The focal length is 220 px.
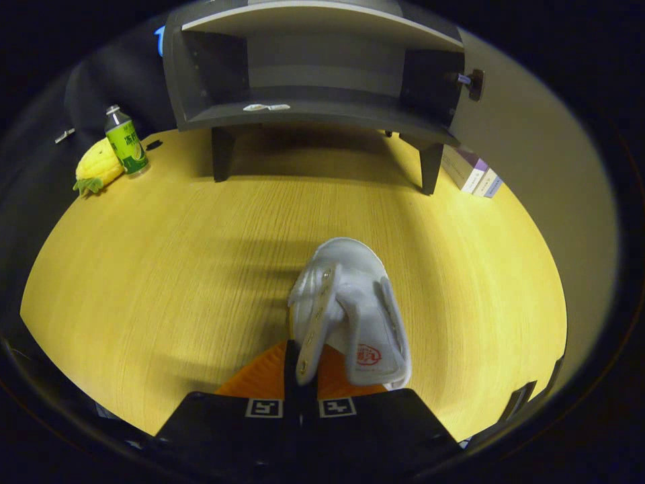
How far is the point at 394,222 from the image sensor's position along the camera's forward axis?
266mm

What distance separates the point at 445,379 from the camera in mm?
149

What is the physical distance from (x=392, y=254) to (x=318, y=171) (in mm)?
182

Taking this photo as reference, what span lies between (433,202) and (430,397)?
29.1cm

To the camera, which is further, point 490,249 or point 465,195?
point 465,195

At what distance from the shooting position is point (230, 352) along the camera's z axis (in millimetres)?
159

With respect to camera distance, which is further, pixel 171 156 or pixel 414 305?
pixel 171 156

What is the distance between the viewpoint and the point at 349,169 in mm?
330

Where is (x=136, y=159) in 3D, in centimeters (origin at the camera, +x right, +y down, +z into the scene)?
(-35.4, -19.3, 28.5)

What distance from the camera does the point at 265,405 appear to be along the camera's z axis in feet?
0.197

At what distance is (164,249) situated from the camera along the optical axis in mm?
219

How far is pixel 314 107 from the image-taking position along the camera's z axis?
216 millimetres

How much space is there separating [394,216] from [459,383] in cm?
24.2

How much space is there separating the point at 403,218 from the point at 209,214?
0.250 m

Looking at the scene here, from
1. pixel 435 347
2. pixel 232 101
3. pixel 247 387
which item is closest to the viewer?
pixel 247 387

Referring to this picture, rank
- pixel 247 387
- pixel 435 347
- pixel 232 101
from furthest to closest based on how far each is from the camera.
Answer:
pixel 232 101, pixel 435 347, pixel 247 387

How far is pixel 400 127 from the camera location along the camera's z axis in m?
0.208

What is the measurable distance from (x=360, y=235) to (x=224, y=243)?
0.154 m

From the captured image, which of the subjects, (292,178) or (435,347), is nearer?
(435,347)

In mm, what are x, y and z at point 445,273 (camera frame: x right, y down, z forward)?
(143, 39, 225)

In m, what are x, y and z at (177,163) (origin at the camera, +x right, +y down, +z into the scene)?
(-0.278, -0.183, 0.338)

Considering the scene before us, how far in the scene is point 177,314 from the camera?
174 mm

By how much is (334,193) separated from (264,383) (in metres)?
0.261
